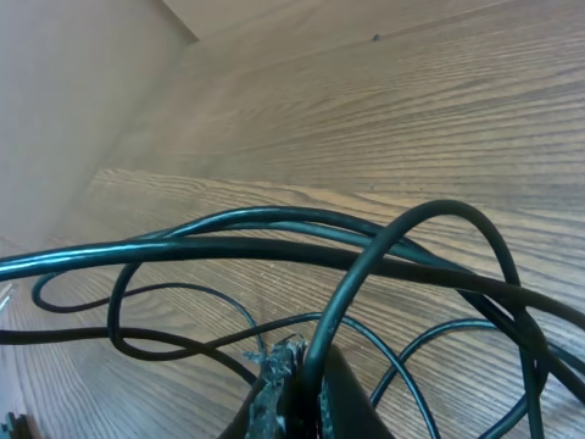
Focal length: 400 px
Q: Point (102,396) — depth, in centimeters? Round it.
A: 43 centimeters
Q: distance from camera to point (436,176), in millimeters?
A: 298 millimeters
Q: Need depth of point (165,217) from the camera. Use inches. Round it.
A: 22 inches
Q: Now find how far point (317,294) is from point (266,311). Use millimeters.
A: 54 millimeters
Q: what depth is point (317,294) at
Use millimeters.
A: 314 millimeters
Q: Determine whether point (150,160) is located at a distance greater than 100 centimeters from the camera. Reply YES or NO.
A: NO
